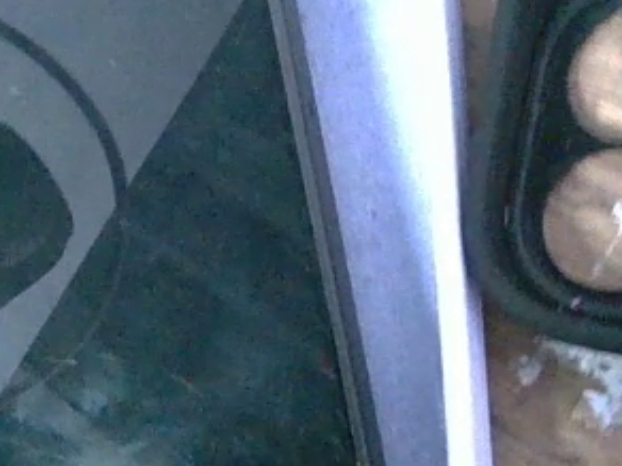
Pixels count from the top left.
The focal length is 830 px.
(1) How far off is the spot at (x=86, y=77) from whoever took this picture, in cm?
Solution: Roughly 11.5cm.
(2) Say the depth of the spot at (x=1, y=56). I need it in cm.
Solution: Roughly 12.2cm.
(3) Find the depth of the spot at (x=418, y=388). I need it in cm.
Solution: Roughly 10.1cm.
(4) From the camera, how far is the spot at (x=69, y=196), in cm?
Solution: Roughly 11.3cm.
